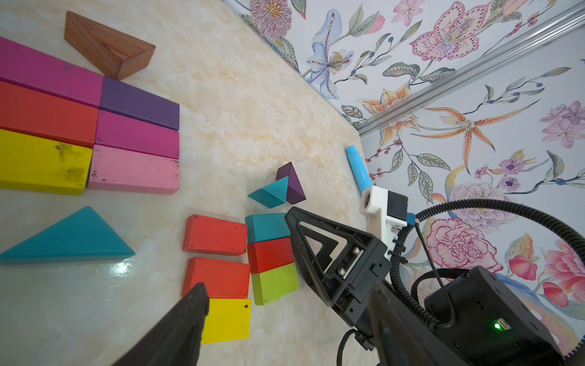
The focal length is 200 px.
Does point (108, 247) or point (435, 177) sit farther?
point (435, 177)

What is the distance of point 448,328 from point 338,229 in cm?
11.6

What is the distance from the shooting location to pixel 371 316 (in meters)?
0.094

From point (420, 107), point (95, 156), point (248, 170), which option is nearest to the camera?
point (95, 156)

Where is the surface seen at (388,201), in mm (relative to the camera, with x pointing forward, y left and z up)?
(234, -113, -24)

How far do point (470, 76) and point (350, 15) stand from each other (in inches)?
15.60

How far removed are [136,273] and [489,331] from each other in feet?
0.871

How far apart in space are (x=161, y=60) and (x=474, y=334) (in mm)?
376

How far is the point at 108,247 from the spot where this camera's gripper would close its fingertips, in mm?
118

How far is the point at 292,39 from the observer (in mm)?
469

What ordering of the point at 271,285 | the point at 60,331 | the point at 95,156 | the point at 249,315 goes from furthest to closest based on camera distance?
the point at 271,285 → the point at 249,315 → the point at 95,156 → the point at 60,331

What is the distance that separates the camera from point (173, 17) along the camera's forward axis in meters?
0.265

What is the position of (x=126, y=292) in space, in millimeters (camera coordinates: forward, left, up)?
(149, 119, -78)

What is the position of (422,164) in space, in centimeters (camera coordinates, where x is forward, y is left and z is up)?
(60.5, -39.2, 3.8)

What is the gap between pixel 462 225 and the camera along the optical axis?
0.512m

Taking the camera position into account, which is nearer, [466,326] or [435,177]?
[466,326]

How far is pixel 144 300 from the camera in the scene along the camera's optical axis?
0.510 ft

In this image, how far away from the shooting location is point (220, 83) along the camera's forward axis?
289 mm

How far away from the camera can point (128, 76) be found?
0.198 meters

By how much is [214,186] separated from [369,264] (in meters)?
0.172

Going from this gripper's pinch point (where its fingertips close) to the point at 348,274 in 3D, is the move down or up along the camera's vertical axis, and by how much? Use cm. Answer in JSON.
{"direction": "down", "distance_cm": 2.1}

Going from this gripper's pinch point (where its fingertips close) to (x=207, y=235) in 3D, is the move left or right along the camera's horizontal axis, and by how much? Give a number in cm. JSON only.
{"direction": "left", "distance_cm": 7.7}

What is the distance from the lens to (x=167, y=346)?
66 millimetres

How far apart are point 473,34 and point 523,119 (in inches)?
8.73

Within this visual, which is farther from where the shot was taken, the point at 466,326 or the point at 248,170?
the point at 248,170

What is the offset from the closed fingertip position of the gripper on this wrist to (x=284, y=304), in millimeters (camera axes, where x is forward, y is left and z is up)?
(154, 7, -93)

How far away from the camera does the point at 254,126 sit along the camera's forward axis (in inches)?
12.36
